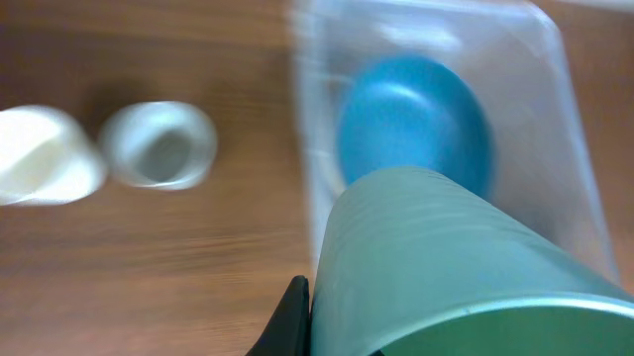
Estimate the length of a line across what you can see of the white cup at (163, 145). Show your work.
Actual size ≈ 11.9 cm
Edge pixels: (101, 145), (216, 145)
Apparent size = 216 − 101 = 115 px
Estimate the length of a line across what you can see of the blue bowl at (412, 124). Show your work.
Actual size ≈ 17.1 cm
Edge pixels: (343, 115), (487, 130)
Apparent size = √((487 − 343)² + (130 − 115)²) = 145 px
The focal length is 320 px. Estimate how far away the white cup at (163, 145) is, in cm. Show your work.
Depth = focal length × actual size / apparent size = 320 × 11.9 / 115 = 33.1 cm
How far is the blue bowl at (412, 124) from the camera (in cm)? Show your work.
Depth = focal length × actual size / apparent size = 320 × 17.1 / 145 = 37.7 cm
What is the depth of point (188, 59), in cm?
38.4
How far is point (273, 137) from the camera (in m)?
0.388
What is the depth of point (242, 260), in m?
0.351
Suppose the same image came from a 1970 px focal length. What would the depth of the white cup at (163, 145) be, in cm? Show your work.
Depth = focal length × actual size / apparent size = 1970 × 11.9 / 115 = 203.9 cm
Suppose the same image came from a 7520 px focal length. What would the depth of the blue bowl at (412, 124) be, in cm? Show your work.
Depth = focal length × actual size / apparent size = 7520 × 17.1 / 145 = 886.8 cm
